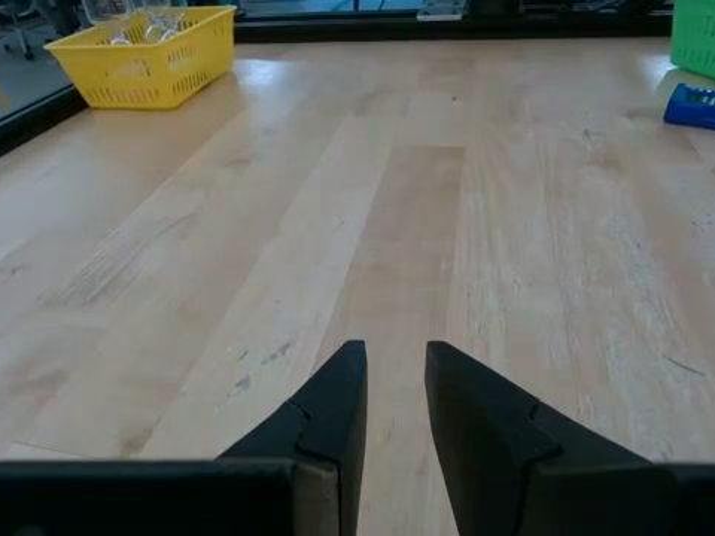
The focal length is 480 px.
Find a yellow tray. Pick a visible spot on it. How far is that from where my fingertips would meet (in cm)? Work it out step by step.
Where the fingertips would meet: pixel (392, 358), depth ≈ 11.0 cm
Yellow tray: pixel (140, 75), depth ≈ 40.1 cm
Ahead = object depth − fingertip depth = 40.1 − 11.0 = 29.1 cm
Right of the fingertips ≈ -18.4 cm
Down from the fingertips ≈ -18.5 cm
Total distance = √(ahead² + right² + down²) = √(29.1² + (-18.4)² + (-18.5)²) = 39.1 cm
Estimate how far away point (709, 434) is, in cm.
14.9
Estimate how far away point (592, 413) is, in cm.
15.8
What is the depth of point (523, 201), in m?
0.263
